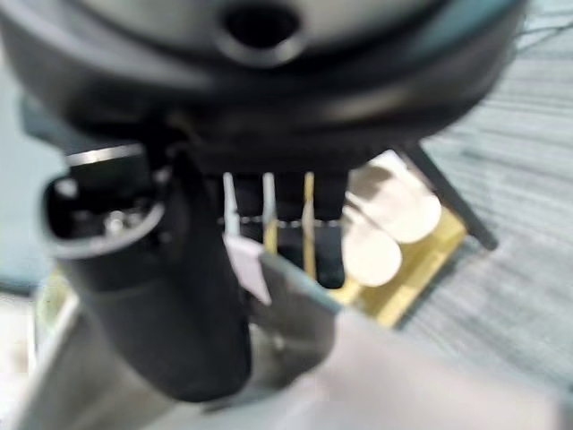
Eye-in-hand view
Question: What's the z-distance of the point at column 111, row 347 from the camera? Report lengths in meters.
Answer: Approx. 0.07 meters

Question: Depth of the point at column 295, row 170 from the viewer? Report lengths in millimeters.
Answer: Approx. 75 millimeters

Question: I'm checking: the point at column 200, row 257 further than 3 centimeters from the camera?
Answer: Yes

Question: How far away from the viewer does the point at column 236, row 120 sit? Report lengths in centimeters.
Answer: Approx. 5 centimeters

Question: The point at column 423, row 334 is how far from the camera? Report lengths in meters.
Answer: Approx. 0.65 meters

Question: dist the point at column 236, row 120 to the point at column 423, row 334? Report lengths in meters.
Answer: Approx. 0.75 meters

